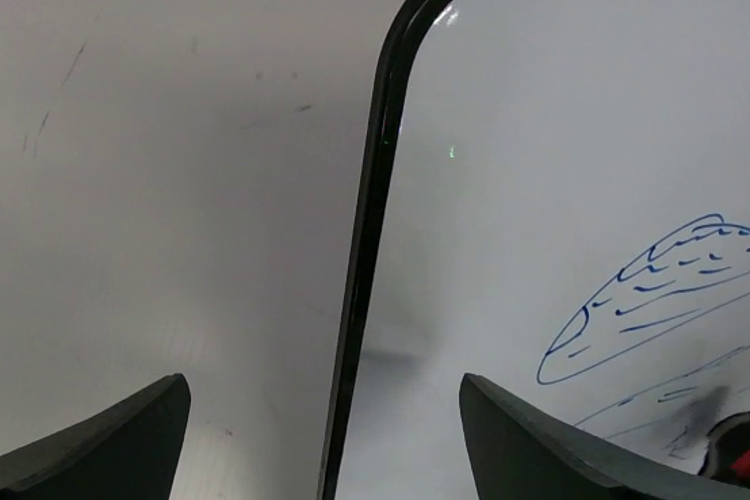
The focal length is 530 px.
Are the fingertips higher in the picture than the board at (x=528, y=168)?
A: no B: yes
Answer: A
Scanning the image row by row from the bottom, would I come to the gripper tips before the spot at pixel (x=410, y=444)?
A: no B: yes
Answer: A
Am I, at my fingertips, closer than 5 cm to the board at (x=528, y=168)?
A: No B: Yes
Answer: A
